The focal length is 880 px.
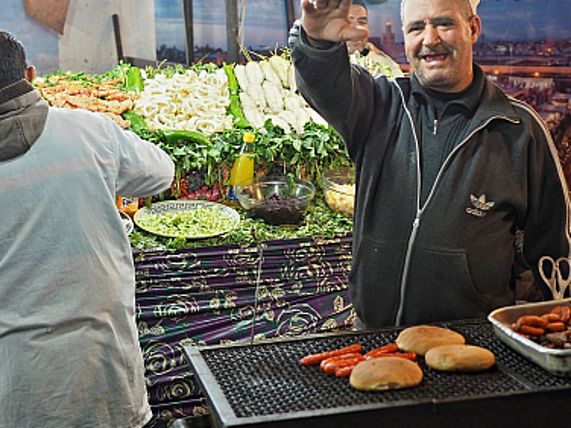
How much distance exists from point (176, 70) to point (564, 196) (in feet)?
11.9

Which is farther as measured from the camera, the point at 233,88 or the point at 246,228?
the point at 233,88

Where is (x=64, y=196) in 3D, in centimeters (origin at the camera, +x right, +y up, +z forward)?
(-67, 5, 266)

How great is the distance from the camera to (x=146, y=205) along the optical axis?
461cm

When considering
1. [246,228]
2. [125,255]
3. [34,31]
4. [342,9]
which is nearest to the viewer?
[342,9]

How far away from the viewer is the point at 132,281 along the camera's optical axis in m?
2.92

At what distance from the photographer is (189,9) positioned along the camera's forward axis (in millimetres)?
6901

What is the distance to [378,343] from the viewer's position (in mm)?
2140

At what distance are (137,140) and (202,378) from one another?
1300 millimetres

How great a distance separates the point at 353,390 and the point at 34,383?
1277 mm

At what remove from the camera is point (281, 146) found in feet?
15.6

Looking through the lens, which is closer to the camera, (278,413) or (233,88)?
(278,413)

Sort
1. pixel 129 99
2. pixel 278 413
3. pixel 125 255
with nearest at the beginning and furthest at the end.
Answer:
pixel 278 413
pixel 125 255
pixel 129 99

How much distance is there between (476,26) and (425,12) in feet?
0.68

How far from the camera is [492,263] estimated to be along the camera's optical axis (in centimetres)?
255

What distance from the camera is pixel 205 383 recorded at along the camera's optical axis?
73.2 inches

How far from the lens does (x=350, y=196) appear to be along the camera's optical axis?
461 centimetres

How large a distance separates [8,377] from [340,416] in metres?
1.41

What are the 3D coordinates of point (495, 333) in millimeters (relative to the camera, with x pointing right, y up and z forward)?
(489, -277, 2055)

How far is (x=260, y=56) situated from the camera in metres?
6.35

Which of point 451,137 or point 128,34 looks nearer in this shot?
point 451,137

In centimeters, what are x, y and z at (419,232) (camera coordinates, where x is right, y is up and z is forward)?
(39, -6, 256)

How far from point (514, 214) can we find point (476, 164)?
20cm
